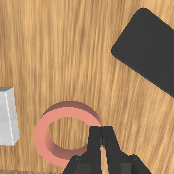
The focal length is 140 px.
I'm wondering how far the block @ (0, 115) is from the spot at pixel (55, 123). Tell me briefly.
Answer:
About 81 mm, straight-line.
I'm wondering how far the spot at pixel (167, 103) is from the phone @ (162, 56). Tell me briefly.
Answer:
About 78 mm, straight-line.
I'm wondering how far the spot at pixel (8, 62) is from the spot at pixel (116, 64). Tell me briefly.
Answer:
About 157 mm, straight-line.
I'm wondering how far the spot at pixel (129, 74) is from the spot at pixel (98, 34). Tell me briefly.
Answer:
About 75 mm, straight-line.
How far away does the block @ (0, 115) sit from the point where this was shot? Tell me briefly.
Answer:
Looks like 212 mm.
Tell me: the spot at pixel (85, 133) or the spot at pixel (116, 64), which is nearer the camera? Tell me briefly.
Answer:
Going with the spot at pixel (116, 64).
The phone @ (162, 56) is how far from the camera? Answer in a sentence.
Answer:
It's about 199 mm away.
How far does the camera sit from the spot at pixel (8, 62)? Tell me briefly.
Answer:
Somewhere near 212 mm.
